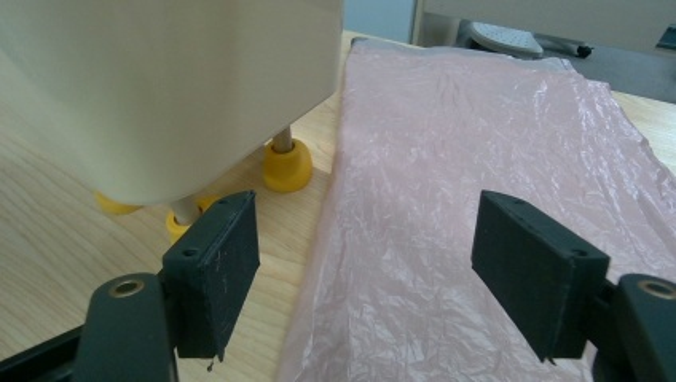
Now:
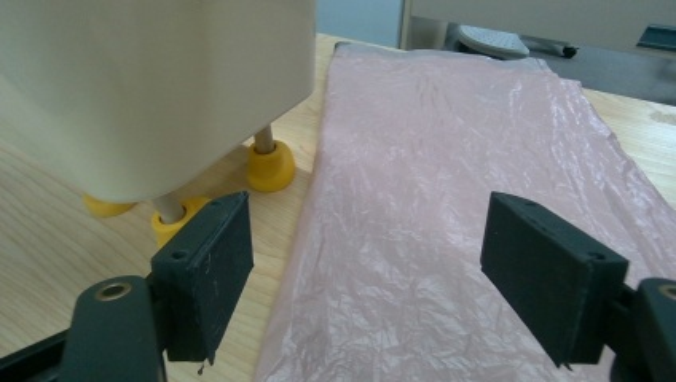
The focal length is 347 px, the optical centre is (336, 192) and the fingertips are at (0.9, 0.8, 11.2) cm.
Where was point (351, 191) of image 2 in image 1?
[372, 194]
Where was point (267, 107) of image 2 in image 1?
[289, 106]
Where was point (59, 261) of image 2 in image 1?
[70, 260]
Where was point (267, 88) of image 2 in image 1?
[292, 85]
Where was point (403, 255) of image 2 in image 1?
[427, 264]
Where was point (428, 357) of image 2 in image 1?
[455, 374]
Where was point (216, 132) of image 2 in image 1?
[236, 132]
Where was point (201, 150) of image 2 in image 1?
[221, 150]
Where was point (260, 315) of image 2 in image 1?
[279, 324]
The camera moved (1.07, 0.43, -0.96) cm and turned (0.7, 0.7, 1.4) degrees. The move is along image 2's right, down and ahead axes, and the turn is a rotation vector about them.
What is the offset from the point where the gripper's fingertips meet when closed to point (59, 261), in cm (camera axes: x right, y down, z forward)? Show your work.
Same point in image 1: (70, 260)
Lens distortion: small
With the camera's turn undone = (70, 260) rotated by (-0.7, -0.7, -1.4) degrees = (64, 272)
Shift in y = 272 − 261 = 11 px
Pixels from centre = 272 − 192 = 80 px
Depth = (focal length × move down − pixels from centre × move ahead) / shift = (347 × 0.43 − 80 × (-0.96)) / 11 = (149.21 − (-76.8)) / 11 = 226.01 / 11 = 20.5 cm
Right of the camera ≈ -16.5 cm
Down from the camera ≈ 4.2 cm
Offset = (right, down, depth) − fingertips = (-16.5, 4.2, 20.5) − (0.9, 0.8, 11.2) = (-17.4, 3.4, 9.3) cm
If I closed now, would that point be between the fingertips? no
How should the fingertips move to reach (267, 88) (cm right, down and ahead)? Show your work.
Same point in image 1: (292, 85)
Lens distortion: small
With the camera's turn undone = (292, 85) rotated by (-0.7, -0.7, -1.4) degrees = (285, 91)
Shift in x = 285 − 267 = 18 px
Pixels from centre = 285 − 336 = -51 px
Depth = (focal length × move right − pixels from centre × move ahead) / shift = (347 × 1.07 − (-51) × (-0.96)) / 18 = (371.29 − 48.96) / 18 = 322.33 / 18 = 17.9 cm
Right of the camera = (x − centre x) × depth / focal length = (267 − 336) × 17.9 / 347 = -3.6 cm
Down from the camera = (y − centre y) × depth / focal length = (88 − 192) × 17.9 / 347 = -5.4 cm
Offset = (right, down, depth) − fingertips = (-3.6, -5.4, 17.9) − (0.9, 0.8, 11.2) = (-4.5, -6.2, 6.7) cm
If I closed now, would that point be between the fingertips? no
